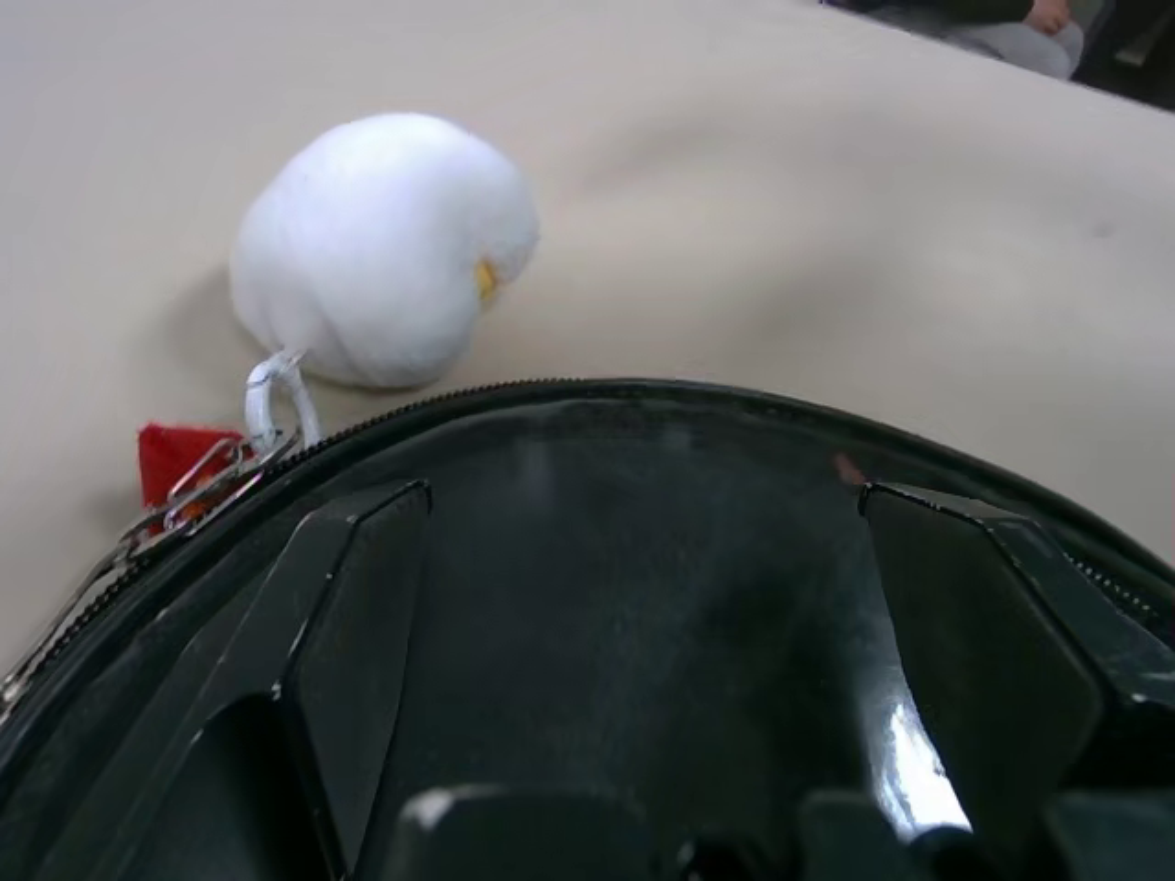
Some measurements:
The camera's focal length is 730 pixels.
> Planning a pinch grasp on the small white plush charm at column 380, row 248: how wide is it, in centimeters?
Close to 4.7 centimeters.
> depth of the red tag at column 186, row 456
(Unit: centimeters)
12.0 centimeters from the camera.
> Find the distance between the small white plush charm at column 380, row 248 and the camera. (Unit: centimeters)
About 13.6 centimeters from the camera.
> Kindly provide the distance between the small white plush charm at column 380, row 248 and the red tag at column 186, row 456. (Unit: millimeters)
Roughly 51 millimeters.
